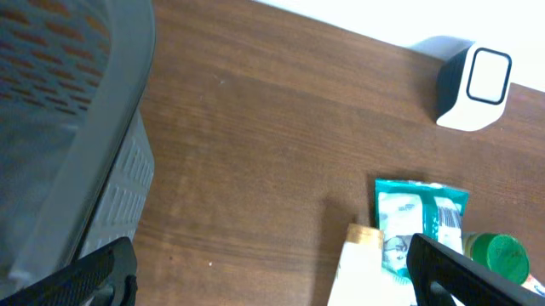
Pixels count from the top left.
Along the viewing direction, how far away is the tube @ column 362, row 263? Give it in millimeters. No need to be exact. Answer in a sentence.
Its depth is about 363 millimeters.
